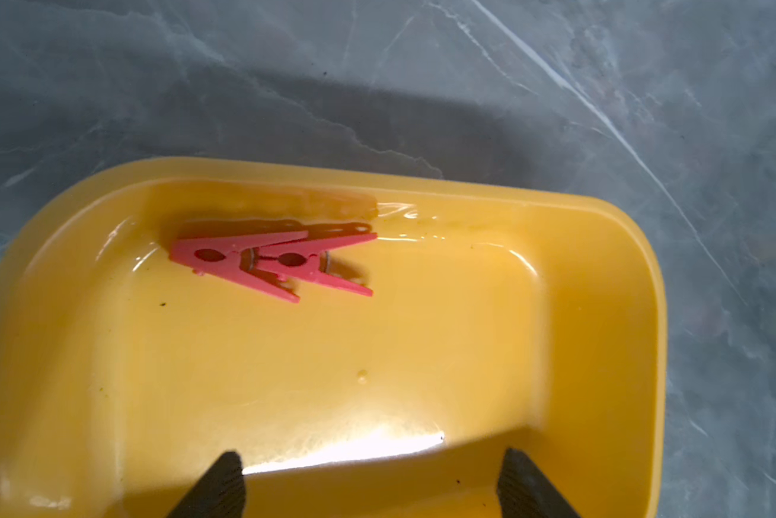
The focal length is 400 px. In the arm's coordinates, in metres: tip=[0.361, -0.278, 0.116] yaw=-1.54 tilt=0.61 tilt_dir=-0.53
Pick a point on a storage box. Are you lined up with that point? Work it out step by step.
Storage box: at (297, 369)
Where the gripper would land if lowered vertically: (307, 369)
Error right in the image ≈ -0.005 m
Error up in the image ≈ 0.000 m
Image right, in the arm's axes = (cos(yaw), sin(yaw)) = (cos(-1.54), sin(-1.54)) = (0.031, -1.000)
Image up, in the arm's axes = (-sin(yaw), cos(yaw)) = (1.000, 0.031)
Move = error right · image right + error up · image up = -0.005 · (0.031, -1.000) + 0.000 · (1.000, 0.031) = (0.000, 0.005) m
Goal = tip + move = (0.361, -0.278) + (0.000, 0.005) = (0.361, -0.273) m
Distance to move = √(0.000² + 0.005²) = 0.005 m
Lined up (within 0.02 m)? 0.005 < 0.02, so yes
